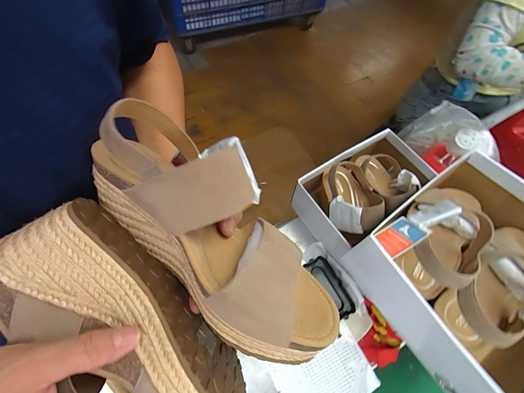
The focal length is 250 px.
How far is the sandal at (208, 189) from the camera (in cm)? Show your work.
Opposite edges: (110, 105), (326, 348)
True size ≈ 23.2 cm
Size in the image = √((326 - 110)² + (348 - 105)²) = 325 px
Distance = focal length × true size / size in the image = 250 × 23.2 / 325 = 17.8 cm
